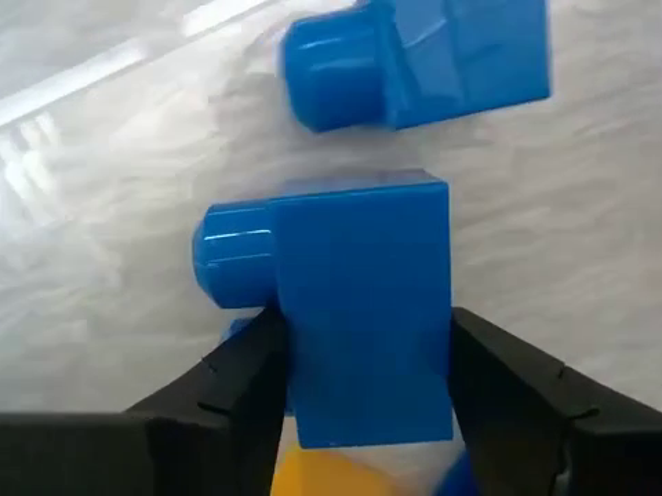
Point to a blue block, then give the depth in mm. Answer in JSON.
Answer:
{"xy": [364, 310], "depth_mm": 97}

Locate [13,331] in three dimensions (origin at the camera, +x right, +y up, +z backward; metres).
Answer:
(-0.100, -0.026, -0.134)

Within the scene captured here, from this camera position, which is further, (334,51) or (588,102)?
(588,102)

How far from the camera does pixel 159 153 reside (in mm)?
128

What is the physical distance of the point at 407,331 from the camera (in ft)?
0.32

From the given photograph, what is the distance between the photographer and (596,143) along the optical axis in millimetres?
148

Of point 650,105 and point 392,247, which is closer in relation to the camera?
point 392,247

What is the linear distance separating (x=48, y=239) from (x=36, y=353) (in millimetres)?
39

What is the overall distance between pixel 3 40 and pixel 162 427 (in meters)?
0.12

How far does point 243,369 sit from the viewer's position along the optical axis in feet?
0.24

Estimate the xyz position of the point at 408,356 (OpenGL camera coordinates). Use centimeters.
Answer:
(1.7, -2.4, -9.9)

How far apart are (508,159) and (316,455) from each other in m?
0.12

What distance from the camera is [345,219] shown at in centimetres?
9.2

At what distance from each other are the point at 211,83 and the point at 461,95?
0.225 ft

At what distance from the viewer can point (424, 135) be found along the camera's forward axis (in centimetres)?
13.8

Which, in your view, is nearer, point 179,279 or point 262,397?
point 262,397

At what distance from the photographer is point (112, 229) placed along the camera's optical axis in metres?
0.13

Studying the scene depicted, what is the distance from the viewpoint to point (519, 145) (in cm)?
14.4
